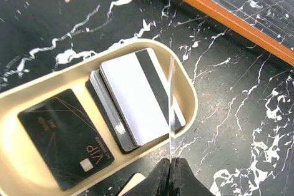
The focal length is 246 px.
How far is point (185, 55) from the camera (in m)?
0.294
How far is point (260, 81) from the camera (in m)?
0.323
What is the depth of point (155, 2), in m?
0.288
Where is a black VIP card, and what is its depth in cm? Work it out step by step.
Location: (66, 139)
Endpoints: (44, 102), (88, 176)
Apparent span = sqrt((88 - 44)^2 + (176 - 102)^2) = 86 px
Real span: about 8.3 cm
Depth = focal length * real span / apparent span = 246 * 8.3 / 86 = 23.7 cm
